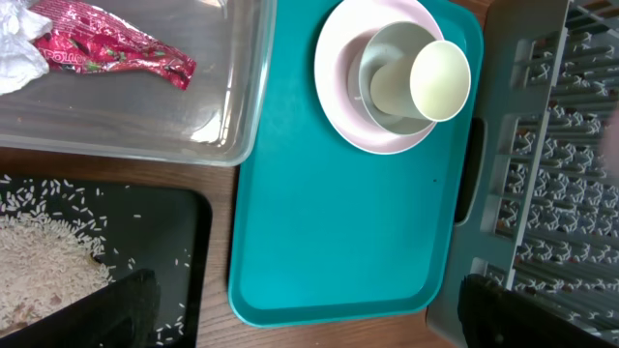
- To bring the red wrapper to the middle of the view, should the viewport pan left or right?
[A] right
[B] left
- [B]
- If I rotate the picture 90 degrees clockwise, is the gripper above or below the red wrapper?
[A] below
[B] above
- [A]
